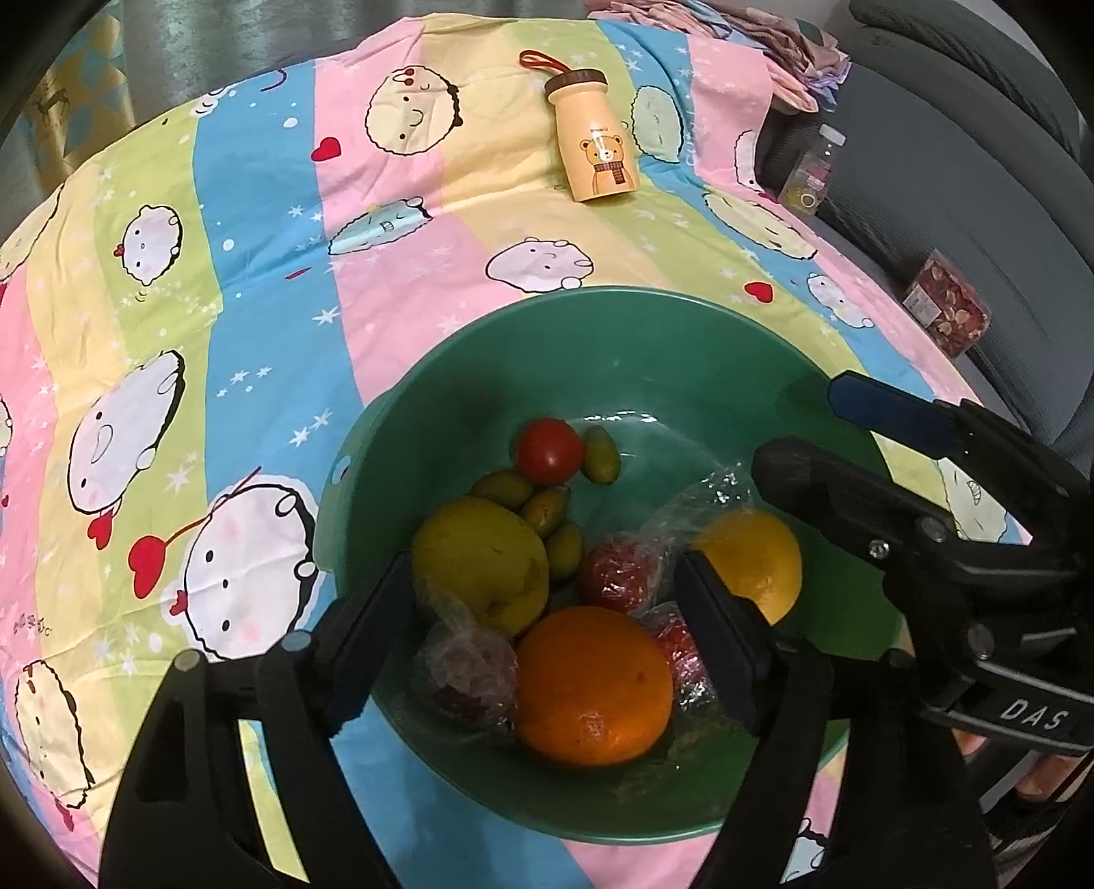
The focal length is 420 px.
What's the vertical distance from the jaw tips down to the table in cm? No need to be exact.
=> 6 cm
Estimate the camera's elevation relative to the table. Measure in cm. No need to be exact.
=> 19 cm
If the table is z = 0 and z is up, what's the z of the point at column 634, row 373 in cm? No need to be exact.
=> 3 cm
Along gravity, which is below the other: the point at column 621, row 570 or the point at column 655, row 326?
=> the point at column 621, row 570
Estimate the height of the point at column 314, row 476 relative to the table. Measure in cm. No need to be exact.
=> 0 cm
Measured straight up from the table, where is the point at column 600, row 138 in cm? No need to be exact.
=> 7 cm
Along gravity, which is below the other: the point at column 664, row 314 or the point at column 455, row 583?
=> the point at column 455, row 583
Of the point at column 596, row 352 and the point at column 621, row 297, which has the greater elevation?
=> the point at column 621, row 297
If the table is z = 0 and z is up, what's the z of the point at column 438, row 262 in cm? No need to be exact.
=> 0 cm
